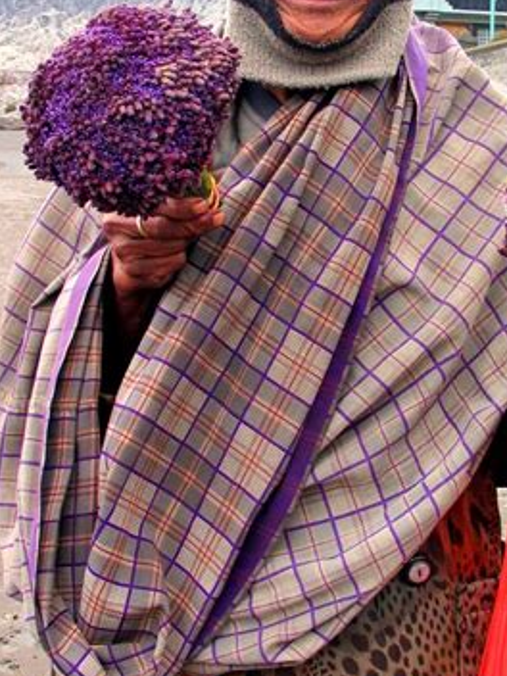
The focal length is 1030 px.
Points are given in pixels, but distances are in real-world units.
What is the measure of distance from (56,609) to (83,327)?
1.38 feet

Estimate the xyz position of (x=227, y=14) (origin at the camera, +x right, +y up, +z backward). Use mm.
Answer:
(-44, 538, -1668)

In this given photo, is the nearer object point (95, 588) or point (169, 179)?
point (169, 179)

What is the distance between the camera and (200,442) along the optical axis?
1542 mm

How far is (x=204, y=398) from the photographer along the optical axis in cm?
153

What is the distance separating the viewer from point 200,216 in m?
1.40

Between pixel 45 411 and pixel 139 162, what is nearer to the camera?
pixel 139 162

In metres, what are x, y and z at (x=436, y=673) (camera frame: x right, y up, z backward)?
(0.29, -0.52, -1.64)

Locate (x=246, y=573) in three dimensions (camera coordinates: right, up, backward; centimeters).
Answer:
(-1, -34, -154)

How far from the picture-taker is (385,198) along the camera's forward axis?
154cm

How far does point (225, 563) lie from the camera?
1.52m

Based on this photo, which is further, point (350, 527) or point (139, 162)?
point (350, 527)

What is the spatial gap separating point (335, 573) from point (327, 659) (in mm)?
166

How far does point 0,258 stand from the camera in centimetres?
1090

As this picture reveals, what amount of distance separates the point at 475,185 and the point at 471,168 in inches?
1.2

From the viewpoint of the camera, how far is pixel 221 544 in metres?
1.53

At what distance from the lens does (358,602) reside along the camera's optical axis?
1493mm

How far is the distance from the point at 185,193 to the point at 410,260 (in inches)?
14.9

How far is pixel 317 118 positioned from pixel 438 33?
347mm

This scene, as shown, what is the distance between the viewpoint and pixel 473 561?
171cm

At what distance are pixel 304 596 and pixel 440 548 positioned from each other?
26 cm
